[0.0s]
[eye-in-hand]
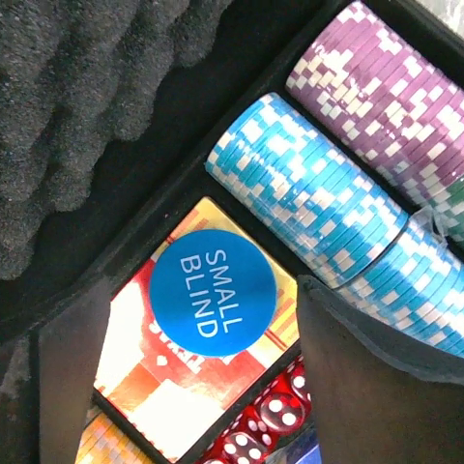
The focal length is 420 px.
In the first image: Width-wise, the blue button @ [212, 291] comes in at 0.050 meters.
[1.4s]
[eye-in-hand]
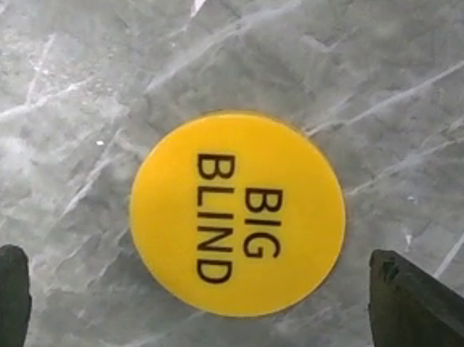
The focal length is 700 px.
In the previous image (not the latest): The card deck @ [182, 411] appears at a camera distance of 0.171 meters.
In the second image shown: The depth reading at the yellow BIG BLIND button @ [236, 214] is 0.160 meters.
